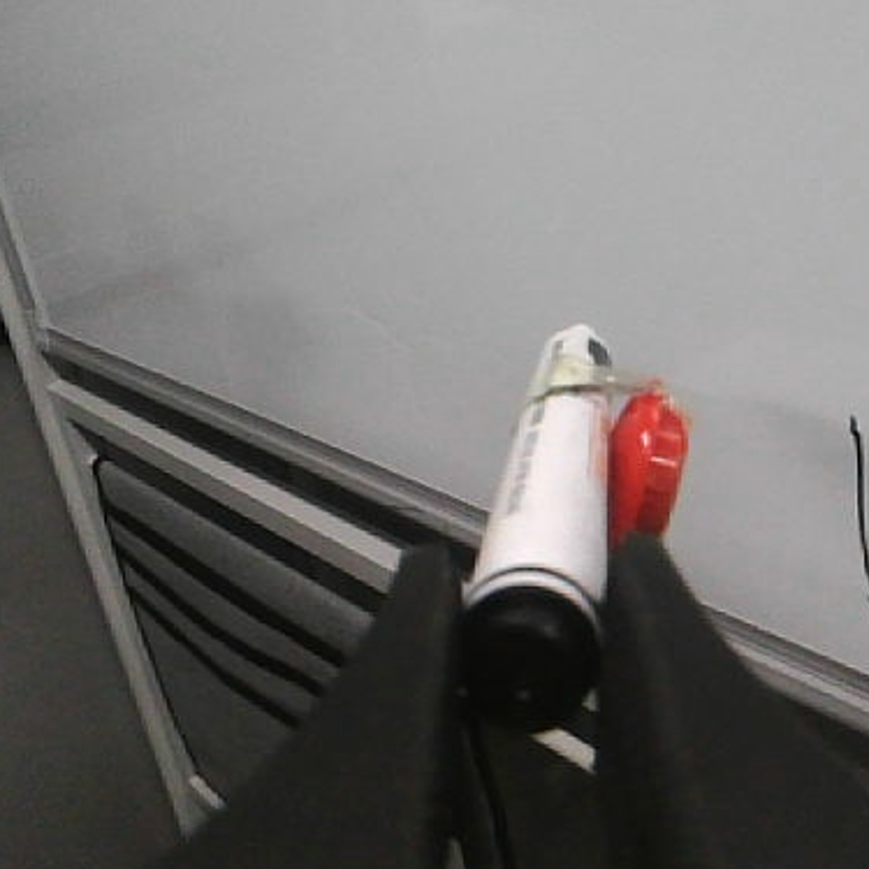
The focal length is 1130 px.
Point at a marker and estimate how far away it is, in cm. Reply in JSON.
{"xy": [534, 594], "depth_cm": 10.2}
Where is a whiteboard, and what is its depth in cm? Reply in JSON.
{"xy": [863, 103], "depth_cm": 28.1}
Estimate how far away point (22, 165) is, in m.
0.728
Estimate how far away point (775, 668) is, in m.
0.371
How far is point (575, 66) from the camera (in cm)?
34.5
